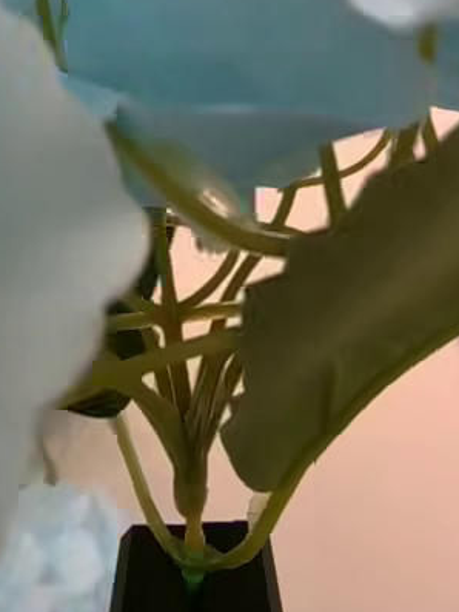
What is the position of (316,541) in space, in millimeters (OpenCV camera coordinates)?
(42, 114, 312)

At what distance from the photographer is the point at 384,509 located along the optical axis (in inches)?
12.16

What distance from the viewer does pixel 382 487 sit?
1.026ft

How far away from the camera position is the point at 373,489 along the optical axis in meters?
0.31

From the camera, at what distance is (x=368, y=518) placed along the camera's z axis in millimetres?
309

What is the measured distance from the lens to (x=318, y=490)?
321mm

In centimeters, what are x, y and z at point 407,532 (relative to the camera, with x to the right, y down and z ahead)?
(8.3, 10.5, 30.3)

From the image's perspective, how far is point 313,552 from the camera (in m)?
0.31

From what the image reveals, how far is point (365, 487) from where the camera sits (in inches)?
12.40

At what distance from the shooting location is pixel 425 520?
11.90 inches

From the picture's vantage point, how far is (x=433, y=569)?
11.58 inches
